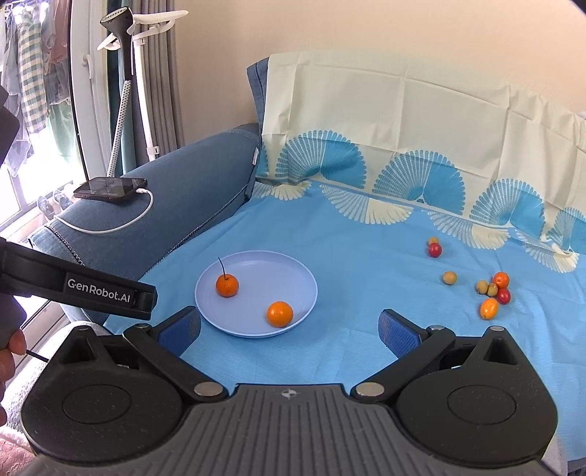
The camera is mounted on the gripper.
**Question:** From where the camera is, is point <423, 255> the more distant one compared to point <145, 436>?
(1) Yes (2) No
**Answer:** 1

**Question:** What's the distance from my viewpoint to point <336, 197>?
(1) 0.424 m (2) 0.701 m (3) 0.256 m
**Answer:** 2

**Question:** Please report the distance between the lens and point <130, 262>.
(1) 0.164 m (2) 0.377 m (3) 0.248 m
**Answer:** 2

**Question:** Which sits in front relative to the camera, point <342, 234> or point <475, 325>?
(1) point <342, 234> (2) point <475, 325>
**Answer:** 2

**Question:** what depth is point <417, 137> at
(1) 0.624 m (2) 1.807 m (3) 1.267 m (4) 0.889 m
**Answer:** 1

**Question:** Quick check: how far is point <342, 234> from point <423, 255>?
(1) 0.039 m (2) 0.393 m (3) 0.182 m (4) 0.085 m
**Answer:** 3

